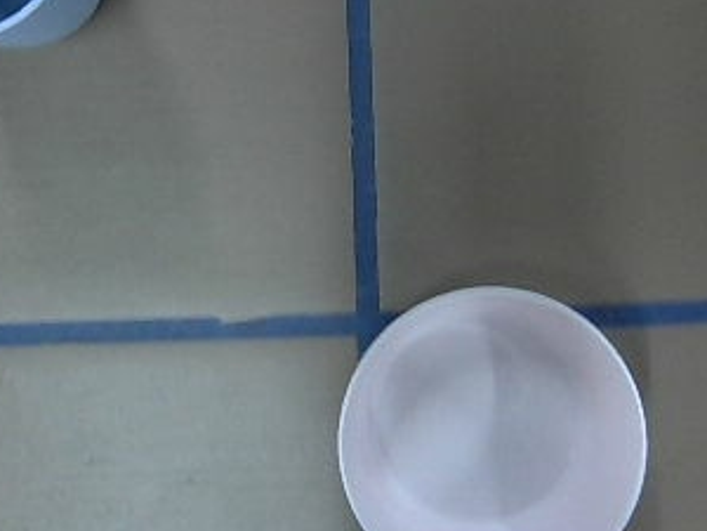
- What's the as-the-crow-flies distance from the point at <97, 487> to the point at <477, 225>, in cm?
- 19.6 cm
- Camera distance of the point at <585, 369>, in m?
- 0.447 m
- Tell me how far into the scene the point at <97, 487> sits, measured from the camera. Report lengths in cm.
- 46.6 cm
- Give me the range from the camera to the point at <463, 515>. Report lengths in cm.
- 46.7 cm
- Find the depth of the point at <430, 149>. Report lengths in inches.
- 18.1 in
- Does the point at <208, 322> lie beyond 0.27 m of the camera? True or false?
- true
